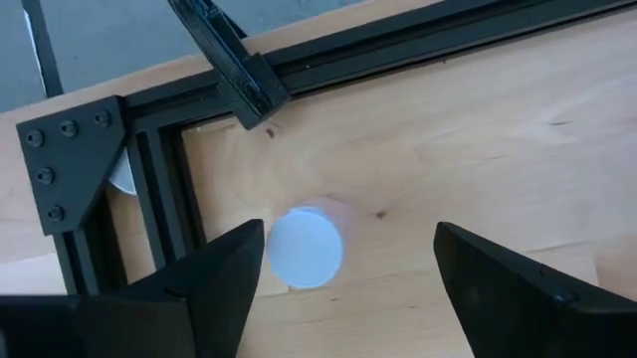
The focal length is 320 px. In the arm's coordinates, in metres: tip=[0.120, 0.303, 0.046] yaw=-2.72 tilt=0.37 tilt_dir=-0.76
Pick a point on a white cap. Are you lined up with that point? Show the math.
White cap: pixel (306, 240)
Spot straight below the gripper: (351, 238)
Error right in the image ≈ -0.014 m
Error up in the image ≈ 0.001 m
Image right, in the arm's axes = (cos(yaw), sin(yaw)) = (cos(-2.72), sin(-2.72)) = (-0.912, -0.409)
Image up, in the arm's axes = (-sin(yaw), cos(yaw)) = (0.409, -0.912)
Move = error right * image right + error up * image up = -0.014 * (-0.912, -0.409) + 0.001 * (0.409, -0.912) = (0.013, 0.005) m
Goal = tip + move = (0.120, 0.303) + (0.013, 0.005) = (0.133, 0.308) m
Length of the move = sqrt(0.013^2 + 0.005^2) = 0.014 m
Lined up (within 0.02 m)? 0.014 < 0.02, so yes
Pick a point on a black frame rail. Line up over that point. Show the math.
Black frame rail: pixel (74, 140)
Spot straight below the gripper: (351, 238)
Error right in the image ≈ -0.141 m
Error up in the image ≈ 0.040 m
Image right, in the arm's axes = (cos(yaw), sin(yaw)) = (cos(-2.72), sin(-2.72)) = (-0.912, -0.409)
Image up, in the arm's axes = (-sin(yaw), cos(yaw)) = (0.409, -0.912)
Move = error right * image right + error up * image up = -0.141 * (-0.912, -0.409) + 0.040 * (0.409, -0.912) = (0.145, 0.021) m
Goal = tip + move = (0.120, 0.303) + (0.145, 0.021) = (0.265, 0.324) m
Length of the move = sqrt(0.145^2 + 0.021^2) = 0.147 m
Lined up before moving (within 0.02 m)? 0.147 >= 0.02, so no
